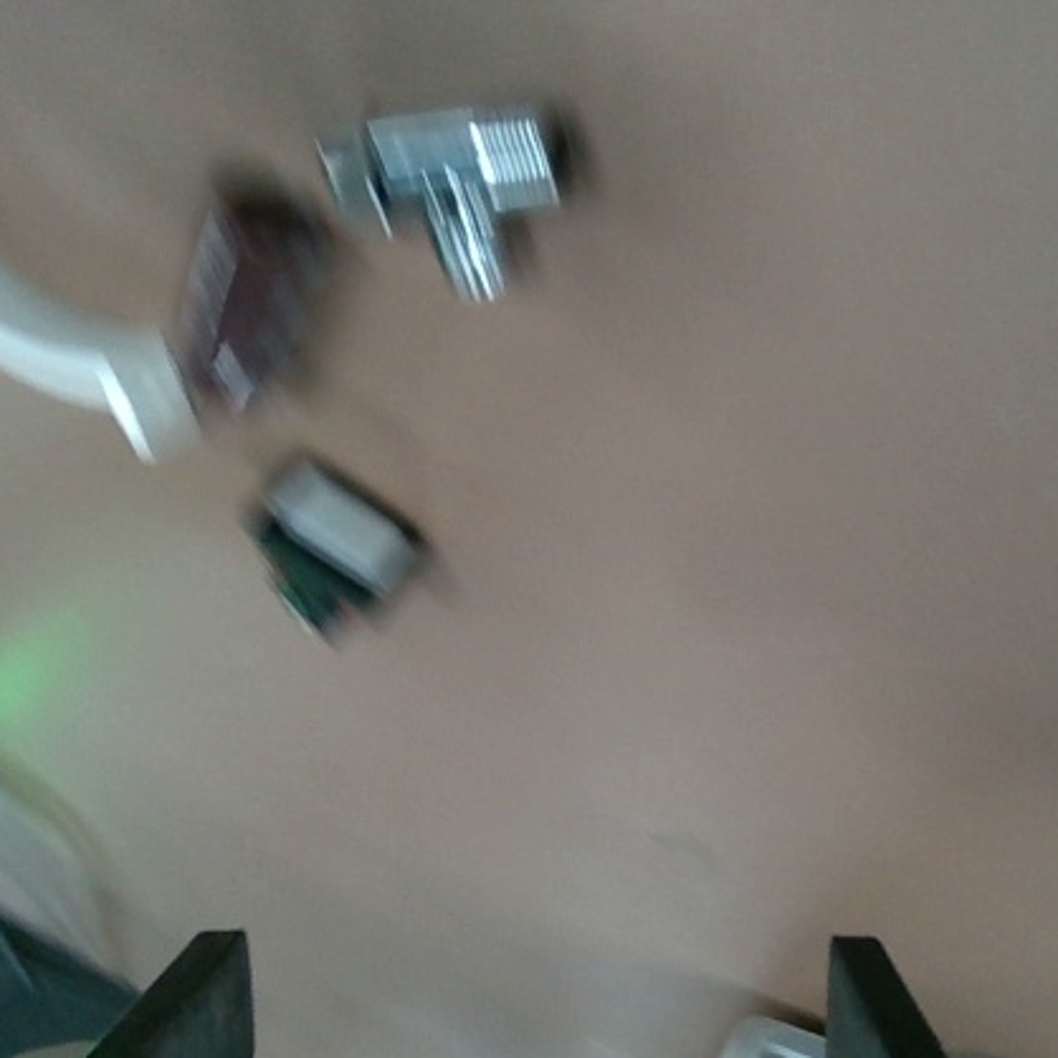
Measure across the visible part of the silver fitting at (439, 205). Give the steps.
True span ≈ 5.6 cm
Edge pixels: (337, 210), (557, 201)
Span in the image = √((557 - 337)² + (210 - 201)²) = 220 px
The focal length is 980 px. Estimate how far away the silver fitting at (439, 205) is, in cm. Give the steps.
Distance = focal length × true span / span in the image = 980 × 5.6 / 220 = 24.9 cm
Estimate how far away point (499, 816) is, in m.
0.42
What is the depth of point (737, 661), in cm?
32.1
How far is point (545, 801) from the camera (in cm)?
40.3
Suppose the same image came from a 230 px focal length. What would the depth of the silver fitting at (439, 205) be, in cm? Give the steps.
Distance = focal length × true span / span in the image = 230 × 5.6 / 220 = 5.9 cm
